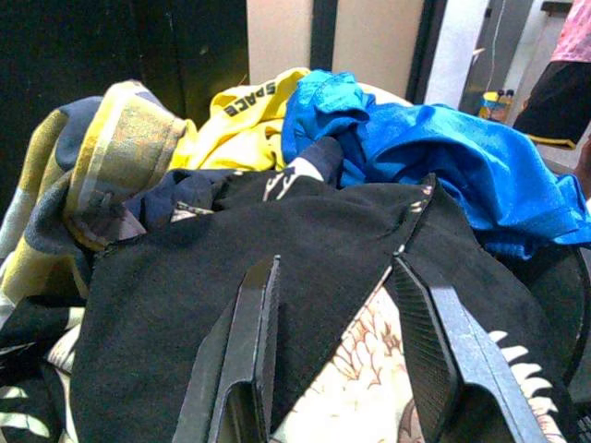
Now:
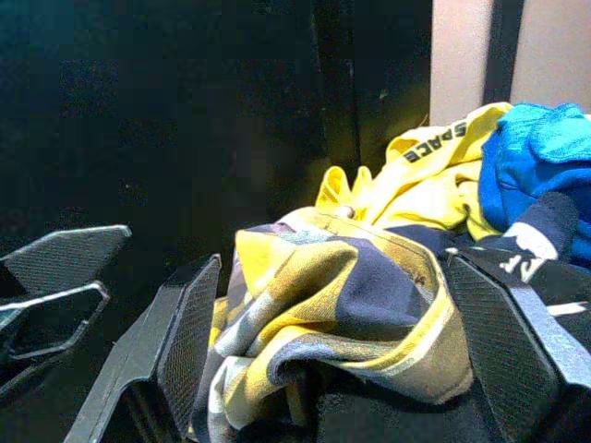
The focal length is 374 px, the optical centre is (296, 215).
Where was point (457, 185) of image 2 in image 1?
[268, 137]
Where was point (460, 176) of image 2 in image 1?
[270, 129]
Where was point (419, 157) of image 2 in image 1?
[237, 111]
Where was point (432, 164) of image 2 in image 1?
[248, 118]
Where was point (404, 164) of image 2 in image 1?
[224, 118]
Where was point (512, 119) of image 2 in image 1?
[305, 80]
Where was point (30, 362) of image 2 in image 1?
out of view
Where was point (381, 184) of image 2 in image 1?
[204, 135]
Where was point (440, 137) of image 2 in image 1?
[255, 94]
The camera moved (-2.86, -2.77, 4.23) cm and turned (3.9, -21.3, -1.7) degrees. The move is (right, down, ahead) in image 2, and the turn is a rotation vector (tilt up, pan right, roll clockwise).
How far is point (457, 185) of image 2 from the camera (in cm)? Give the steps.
In image 1: (268, 137)
Lens distortion: small
With the camera's turn undone = (268, 137) rotated by (-3.9, 21.3, 1.7) degrees = (412, 162)
Disparity in x = 412 − 457 = -45 px
Pixels from centre = 412 − 296 = 116 px
Depth = (focal length × move right − pixels from centre × move ahead) ÷ disparity = (374 × (-2.86) − 116 × 4.23) ÷ (-45) = (-1069.64 − 490.68) ÷ (-45) = -1560.32 ÷ (-45) = 34.7 cm
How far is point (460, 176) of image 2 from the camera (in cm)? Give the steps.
In image 1: (270, 129)
Lens distortion: small
With the camera's turn undone = (270, 129) rotated by (-3.9, 21.3, 1.7) degrees = (414, 154)
Disparity in x = 414 − 460 = -46 px
Pixels from centre = 414 − 296 = 118 px
Depth = (focal length × move right − pixels from centre × move ahead) ÷ disparity = (374 × (-2.86) − 118 × 4.23) ÷ (-46) = (-1069.64 − 499.14) ÷ (-46) = -1568.78 ÷ (-46) = 34.1 cm
